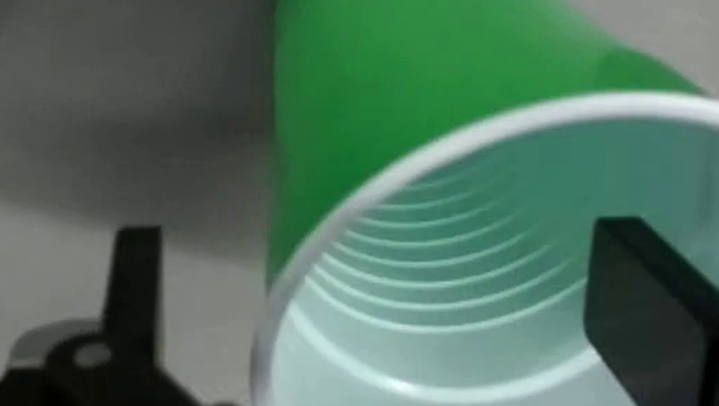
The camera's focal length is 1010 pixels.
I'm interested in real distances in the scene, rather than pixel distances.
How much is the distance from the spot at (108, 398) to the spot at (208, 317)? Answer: 205 mm
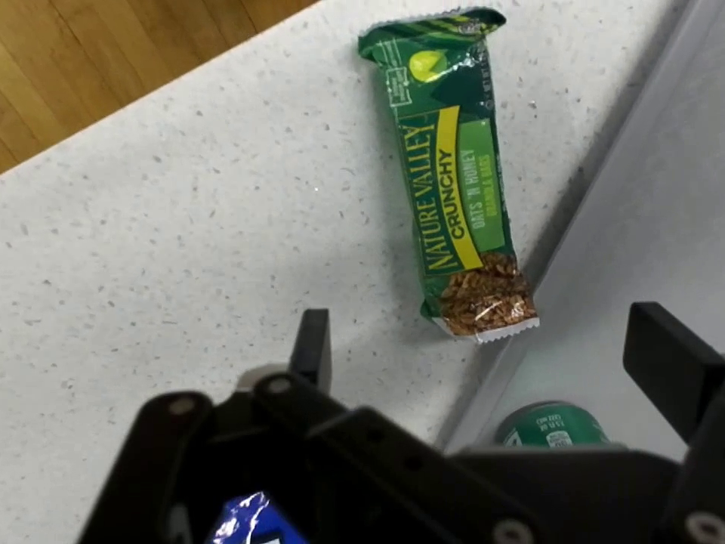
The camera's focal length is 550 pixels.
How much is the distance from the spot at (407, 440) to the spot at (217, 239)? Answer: 179 mm
